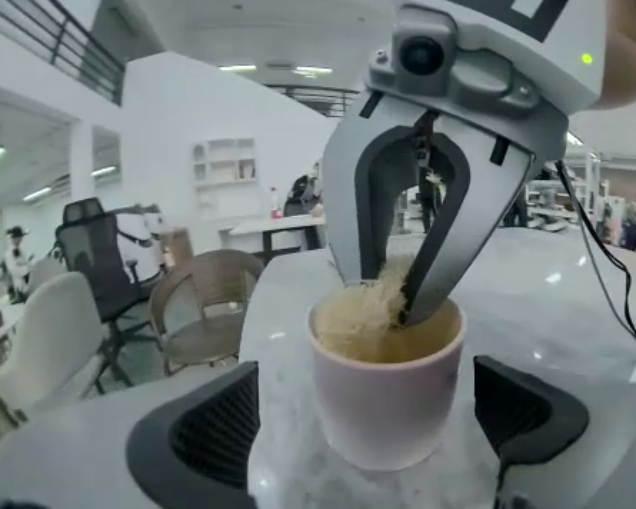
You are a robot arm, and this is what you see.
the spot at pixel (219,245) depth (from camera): 3.14 m.
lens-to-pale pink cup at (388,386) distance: 0.06 m.
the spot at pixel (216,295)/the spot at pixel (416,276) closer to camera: The spot at pixel (416,276).
